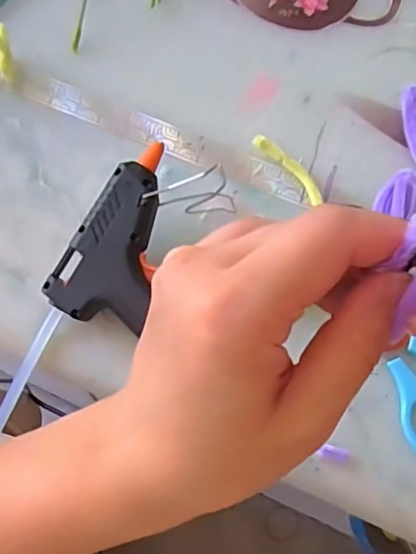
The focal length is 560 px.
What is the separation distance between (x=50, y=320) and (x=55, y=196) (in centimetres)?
9.1

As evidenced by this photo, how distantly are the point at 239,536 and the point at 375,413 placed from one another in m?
0.476

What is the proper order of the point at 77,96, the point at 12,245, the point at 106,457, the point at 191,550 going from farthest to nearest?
the point at 191,550
the point at 77,96
the point at 12,245
the point at 106,457

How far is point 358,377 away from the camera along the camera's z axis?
17.1 cm

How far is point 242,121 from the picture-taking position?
40.3cm

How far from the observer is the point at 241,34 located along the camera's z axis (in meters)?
0.436

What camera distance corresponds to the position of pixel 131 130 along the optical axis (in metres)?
0.393

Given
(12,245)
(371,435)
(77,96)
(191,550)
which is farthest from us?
(191,550)

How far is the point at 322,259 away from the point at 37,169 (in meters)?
0.278

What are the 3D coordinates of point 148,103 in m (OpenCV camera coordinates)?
(-0.043, -0.122, 0.407)

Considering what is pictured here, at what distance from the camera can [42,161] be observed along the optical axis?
38.3cm

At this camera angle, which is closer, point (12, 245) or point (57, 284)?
point (57, 284)

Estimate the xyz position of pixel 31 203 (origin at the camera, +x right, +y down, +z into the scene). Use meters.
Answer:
(-0.117, -0.048, 0.373)

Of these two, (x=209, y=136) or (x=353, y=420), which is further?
(x=209, y=136)

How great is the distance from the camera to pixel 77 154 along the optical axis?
0.383 metres

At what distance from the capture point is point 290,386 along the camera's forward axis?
0.169m

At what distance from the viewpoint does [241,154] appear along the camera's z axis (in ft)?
1.271

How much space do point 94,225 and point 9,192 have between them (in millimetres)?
86

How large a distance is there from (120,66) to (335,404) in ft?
1.072

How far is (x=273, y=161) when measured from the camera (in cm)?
38.6

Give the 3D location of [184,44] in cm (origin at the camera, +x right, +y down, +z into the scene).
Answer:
(-1.8, -17.0, 42.8)

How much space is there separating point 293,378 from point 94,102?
0.298 m

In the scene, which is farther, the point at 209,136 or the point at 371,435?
the point at 209,136
